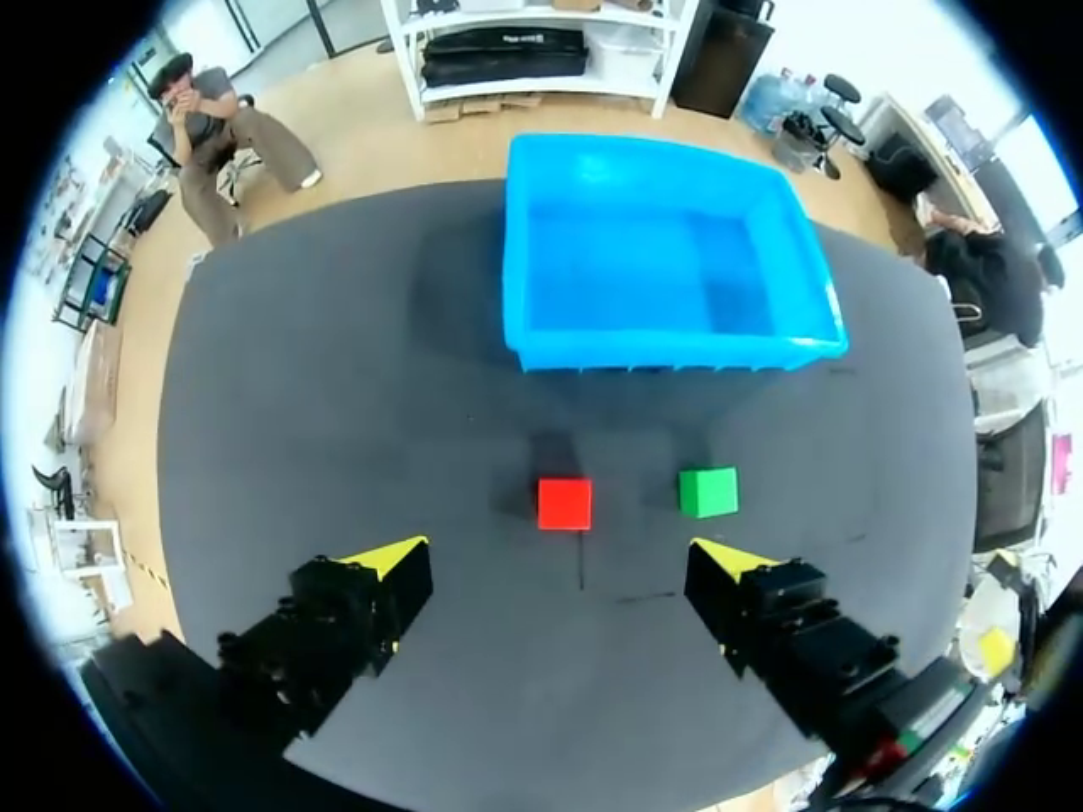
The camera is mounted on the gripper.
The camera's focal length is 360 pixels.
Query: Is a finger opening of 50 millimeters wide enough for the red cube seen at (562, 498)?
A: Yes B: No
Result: A
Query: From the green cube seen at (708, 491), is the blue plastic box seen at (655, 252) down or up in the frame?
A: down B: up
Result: B
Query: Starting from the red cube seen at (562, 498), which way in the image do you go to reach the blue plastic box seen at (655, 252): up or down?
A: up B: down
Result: A
